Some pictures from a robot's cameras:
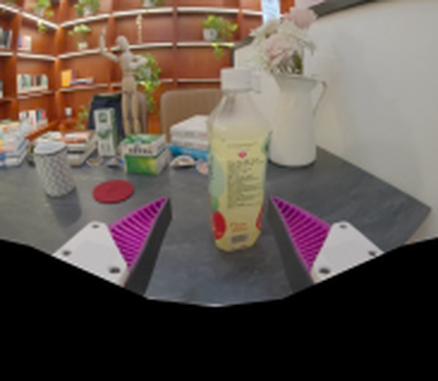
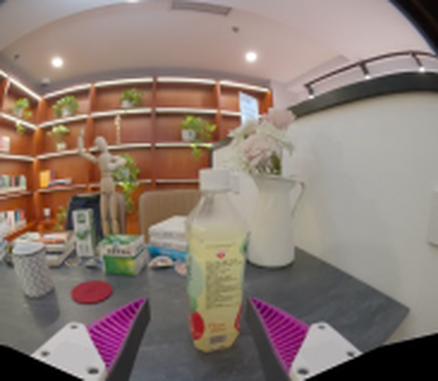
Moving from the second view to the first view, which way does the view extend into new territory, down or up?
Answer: Down
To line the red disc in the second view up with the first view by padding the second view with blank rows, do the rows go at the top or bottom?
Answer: Bottom
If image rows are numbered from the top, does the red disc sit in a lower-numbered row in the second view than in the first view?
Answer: No
